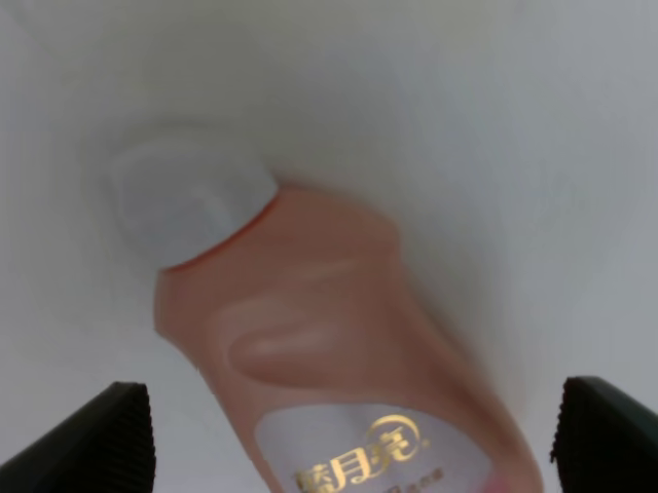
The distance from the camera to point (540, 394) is 155mm.
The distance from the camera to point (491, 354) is 148mm.
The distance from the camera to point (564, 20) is 123mm.
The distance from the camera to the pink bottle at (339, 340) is 122mm.
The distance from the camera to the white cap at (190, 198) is 118mm.
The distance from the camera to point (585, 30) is 124mm.
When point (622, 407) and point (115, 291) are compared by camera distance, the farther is point (115, 291).
